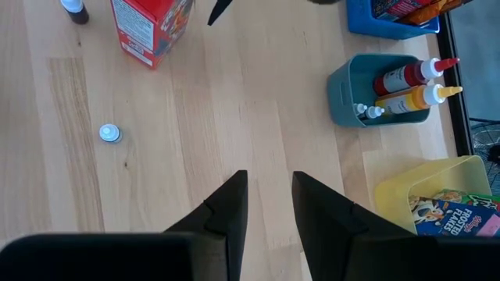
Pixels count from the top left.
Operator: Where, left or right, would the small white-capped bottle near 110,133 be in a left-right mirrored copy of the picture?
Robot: right
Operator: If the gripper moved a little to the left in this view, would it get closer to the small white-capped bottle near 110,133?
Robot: yes
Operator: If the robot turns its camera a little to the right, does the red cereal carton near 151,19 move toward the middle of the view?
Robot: no
